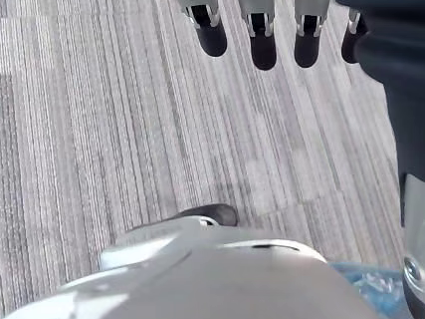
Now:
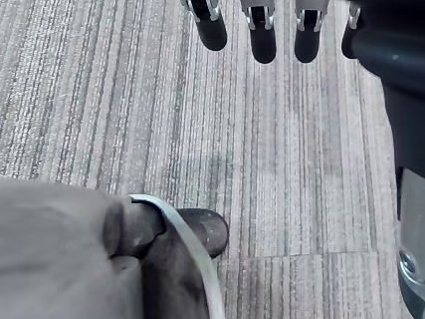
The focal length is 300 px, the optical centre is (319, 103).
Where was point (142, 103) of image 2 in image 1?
[156, 139]
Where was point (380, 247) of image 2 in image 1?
[342, 187]
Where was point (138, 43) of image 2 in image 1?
[141, 100]
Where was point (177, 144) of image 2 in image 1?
[187, 158]
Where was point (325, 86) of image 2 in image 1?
[278, 89]
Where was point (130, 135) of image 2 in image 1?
[156, 161]
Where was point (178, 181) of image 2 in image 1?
[195, 181]
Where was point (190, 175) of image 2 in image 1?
[201, 175]
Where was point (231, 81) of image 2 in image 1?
[210, 106]
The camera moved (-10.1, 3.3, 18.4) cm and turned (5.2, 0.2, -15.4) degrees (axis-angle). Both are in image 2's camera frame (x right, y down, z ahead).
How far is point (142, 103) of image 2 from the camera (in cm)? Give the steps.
Match in image 1: (156, 139)
Lens distortion: small
Corrected for the turn = (156, 139) rotated by (-5.2, -0.2, 15.4) degrees = (146, 121)
Shift in y = 121 - 103 = 18 px
Pixels from centre = 121 - 103 = 18 px
Depth = (focal length × move down - pixels from centre × move ahead) / shift = (300 × 3.3 - 18 × 18.4) / 18 = (990 - 331.2) / 18 = 658.8 / 18 = 36.6 cm
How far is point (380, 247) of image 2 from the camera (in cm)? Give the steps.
Match in image 1: (342, 187)
Lens distortion: small
Corrected for the turn = (342, 187) rotated by (-5.2, -0.2, 15.4) degrees = (314, 220)
Shift in x = 314 - 380 = -66 px
Pixels from centre = 314 - 319 = -5 px
Depth = (focal length × move right - pixels from centre × move ahead) / shift = (300 × (-10.1) - (-5) × 18.4) / (-66) = (-3030 - (-92)) / (-66) = -2938 / (-66) = 44.5 cm
